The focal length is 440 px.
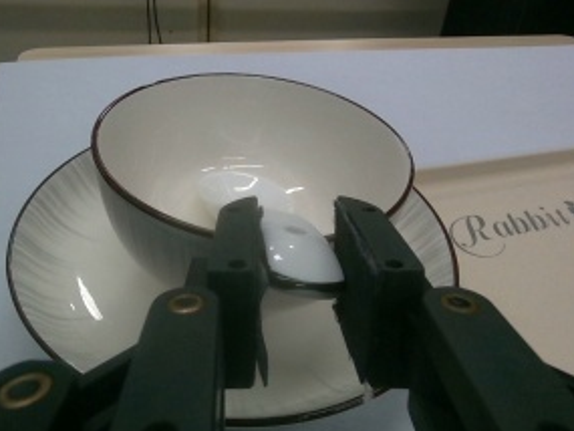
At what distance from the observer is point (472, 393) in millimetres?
56

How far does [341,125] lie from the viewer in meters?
0.196

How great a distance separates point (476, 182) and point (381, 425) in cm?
18.3

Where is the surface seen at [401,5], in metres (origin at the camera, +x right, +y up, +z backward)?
(0.421, 0.778, -1.626)

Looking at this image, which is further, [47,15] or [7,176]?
[47,15]

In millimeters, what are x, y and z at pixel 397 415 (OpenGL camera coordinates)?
(40, -73, -162)

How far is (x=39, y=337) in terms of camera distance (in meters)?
0.131

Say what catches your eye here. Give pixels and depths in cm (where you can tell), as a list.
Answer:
- plate (61, 268): 17.4 cm
- cream tray (554, 268): 23.2 cm
- spoon (297, 254)
- bowl (252, 137): 20.7 cm

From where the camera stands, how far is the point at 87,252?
0.621 ft

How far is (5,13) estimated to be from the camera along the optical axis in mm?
1130

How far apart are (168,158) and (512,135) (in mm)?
286

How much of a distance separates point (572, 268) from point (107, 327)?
0.745 ft

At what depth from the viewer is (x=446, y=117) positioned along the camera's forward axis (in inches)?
14.36

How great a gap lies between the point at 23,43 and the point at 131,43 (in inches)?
12.00

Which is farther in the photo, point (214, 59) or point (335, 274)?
point (214, 59)

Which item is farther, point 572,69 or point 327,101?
point 572,69

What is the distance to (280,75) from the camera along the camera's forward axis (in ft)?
1.302

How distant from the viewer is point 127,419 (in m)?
0.048
